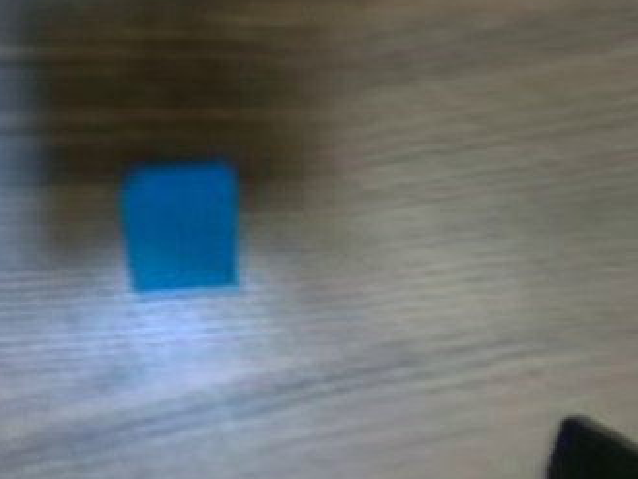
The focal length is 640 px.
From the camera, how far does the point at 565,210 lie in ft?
0.601

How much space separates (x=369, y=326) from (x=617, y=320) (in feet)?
0.239

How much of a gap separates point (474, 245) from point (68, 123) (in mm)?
113

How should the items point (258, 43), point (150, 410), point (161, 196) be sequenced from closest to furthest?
point (161, 196) < point (258, 43) < point (150, 410)

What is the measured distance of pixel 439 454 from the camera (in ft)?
0.652

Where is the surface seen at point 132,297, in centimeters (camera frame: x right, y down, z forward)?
(-5.1, 1.6, 17.0)

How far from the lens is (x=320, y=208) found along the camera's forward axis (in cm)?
17.1

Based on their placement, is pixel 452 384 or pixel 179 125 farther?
pixel 452 384

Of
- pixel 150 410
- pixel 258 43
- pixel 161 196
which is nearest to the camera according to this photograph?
pixel 161 196

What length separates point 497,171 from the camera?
17.7 centimetres

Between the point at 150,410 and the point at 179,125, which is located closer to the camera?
the point at 179,125

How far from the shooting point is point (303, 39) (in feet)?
0.522

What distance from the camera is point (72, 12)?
0.148 metres

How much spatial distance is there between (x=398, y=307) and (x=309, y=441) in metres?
0.049

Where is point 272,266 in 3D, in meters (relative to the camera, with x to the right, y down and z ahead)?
(-0.013, 0.007, 0.174)

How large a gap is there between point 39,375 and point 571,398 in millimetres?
157

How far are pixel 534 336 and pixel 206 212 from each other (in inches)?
4.25

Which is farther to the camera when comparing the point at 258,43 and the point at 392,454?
the point at 392,454

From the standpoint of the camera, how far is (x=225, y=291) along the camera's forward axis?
6.83 inches

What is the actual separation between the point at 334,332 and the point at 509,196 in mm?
60

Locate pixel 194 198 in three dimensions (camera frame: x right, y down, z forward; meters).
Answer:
(-0.027, -0.009, 0.136)

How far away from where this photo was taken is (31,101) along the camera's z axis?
151mm

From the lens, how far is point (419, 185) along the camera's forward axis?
174 millimetres
